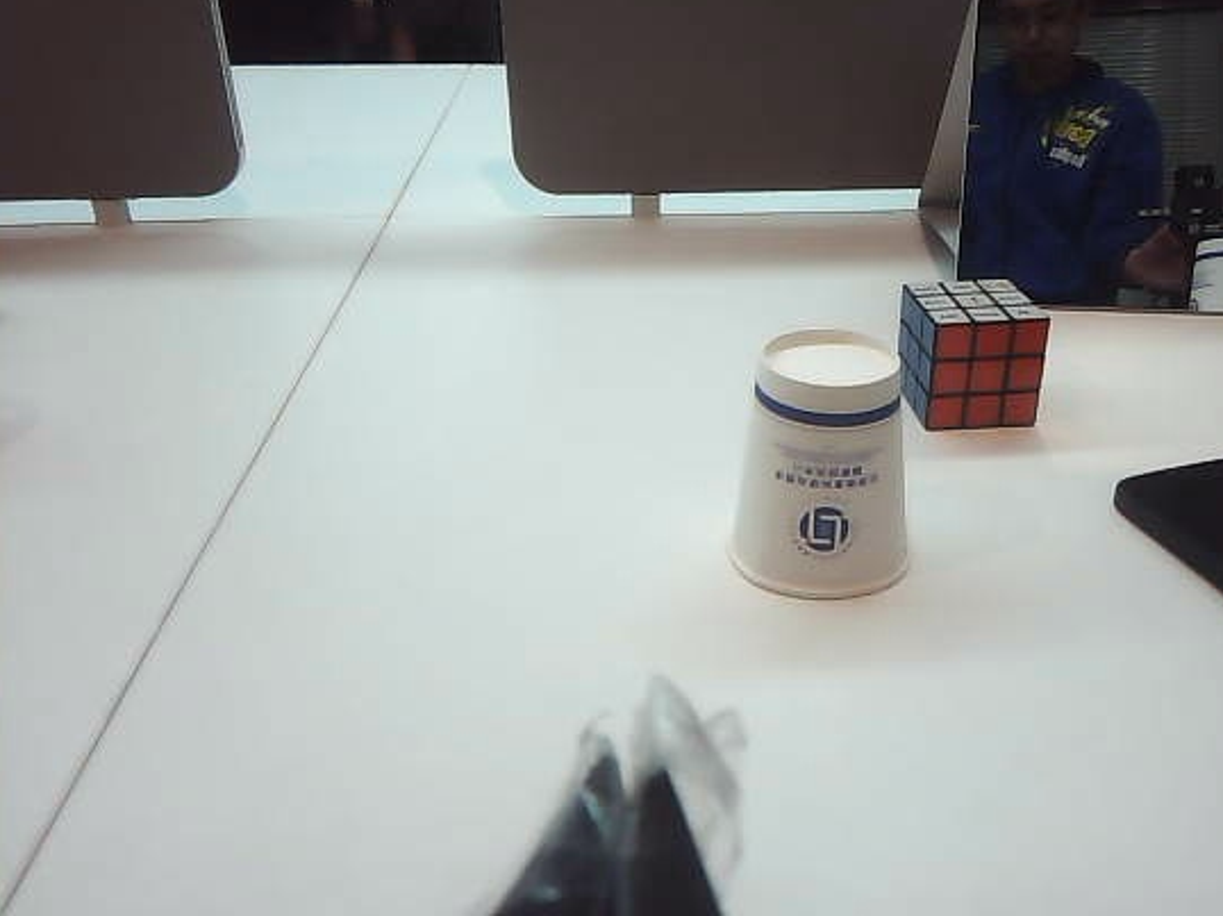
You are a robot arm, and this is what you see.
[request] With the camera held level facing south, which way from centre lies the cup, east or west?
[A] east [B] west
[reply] B
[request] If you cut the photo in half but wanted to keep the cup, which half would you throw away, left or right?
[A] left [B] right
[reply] A
